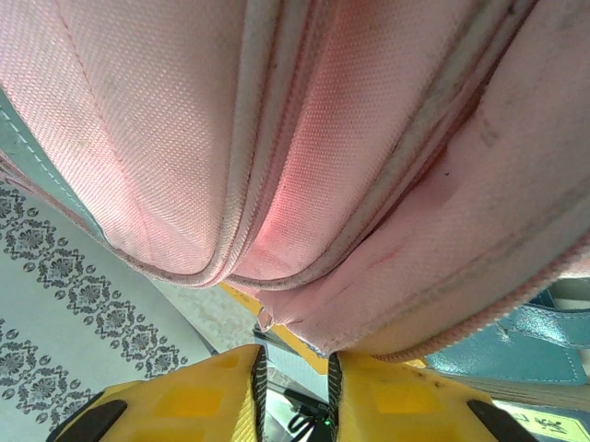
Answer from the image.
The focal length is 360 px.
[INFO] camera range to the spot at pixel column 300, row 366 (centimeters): 38.3
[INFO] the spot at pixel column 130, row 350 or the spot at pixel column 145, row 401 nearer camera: spot at pixel column 145, row 401
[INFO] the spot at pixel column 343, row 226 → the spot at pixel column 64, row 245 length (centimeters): 61.0
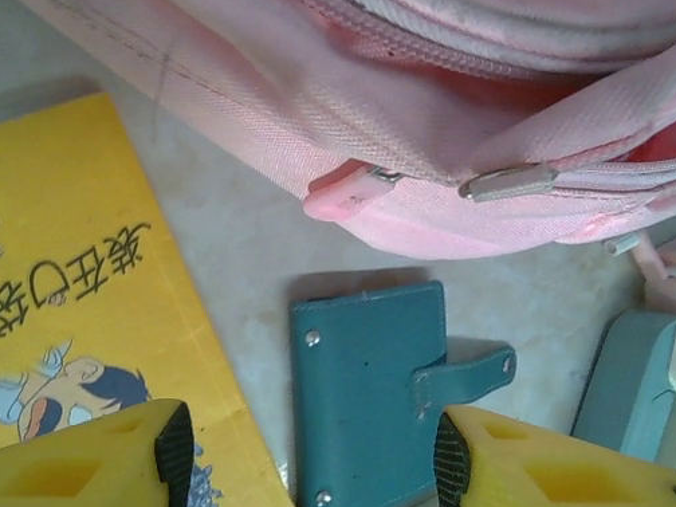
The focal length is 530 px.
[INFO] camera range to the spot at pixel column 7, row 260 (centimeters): 17.6
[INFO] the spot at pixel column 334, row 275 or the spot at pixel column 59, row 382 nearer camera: spot at pixel column 59, row 382
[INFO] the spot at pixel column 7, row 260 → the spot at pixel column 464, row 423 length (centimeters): 16.5
